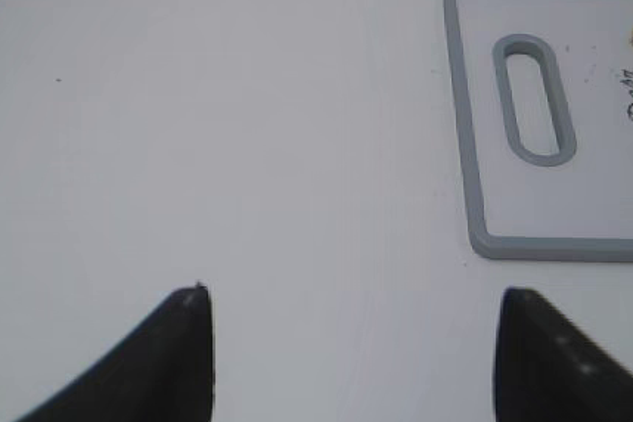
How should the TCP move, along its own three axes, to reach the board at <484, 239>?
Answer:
right by 7.3cm, then down by 10.6cm, then forward by 24.3cm
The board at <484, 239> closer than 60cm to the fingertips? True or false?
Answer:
true
